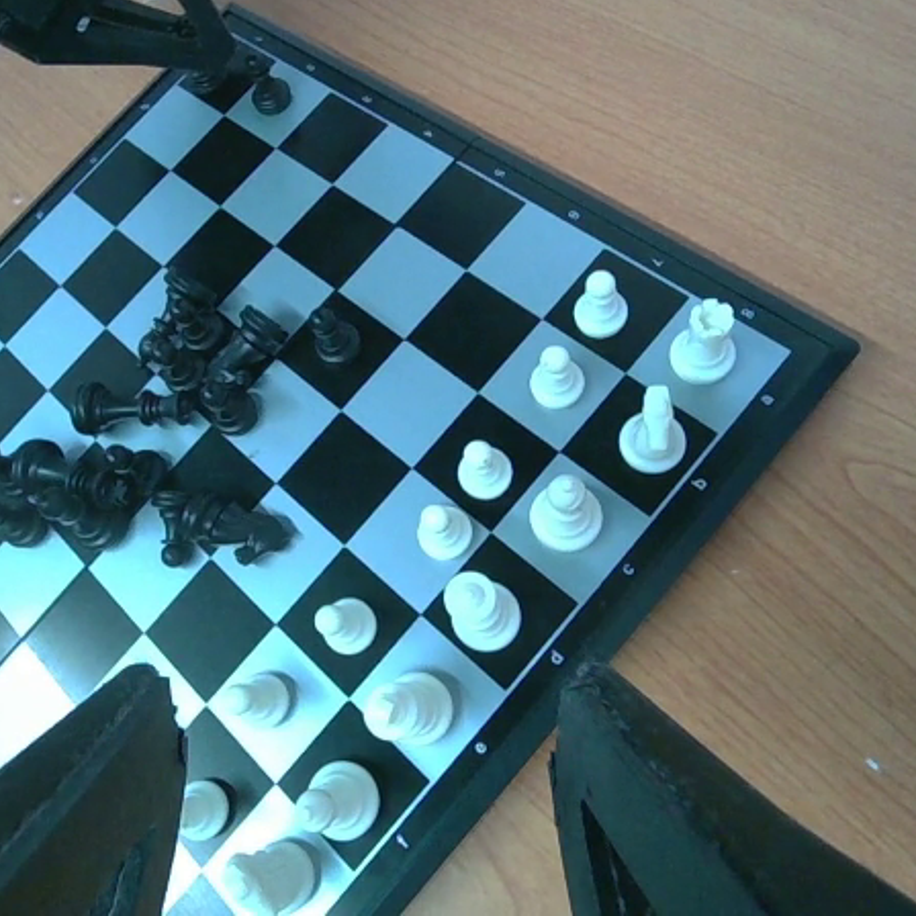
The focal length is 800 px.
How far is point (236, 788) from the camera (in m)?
0.230
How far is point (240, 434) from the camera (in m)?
0.268
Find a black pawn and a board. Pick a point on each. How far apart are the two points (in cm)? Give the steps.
Black pawn: at (336, 334), depth: about 26.4 cm
Board: at (358, 201), depth: about 28.9 cm
Difference in the image plane: about 5.1 cm
Depth difference = 28.9 - 26.4 = 2.5 cm
Straight-line distance = sqrt(difference in the image plane^2 + depth difference^2) = sqrt(5.1^2 + 2.5^2) = 5.7 cm
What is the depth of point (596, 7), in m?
0.312
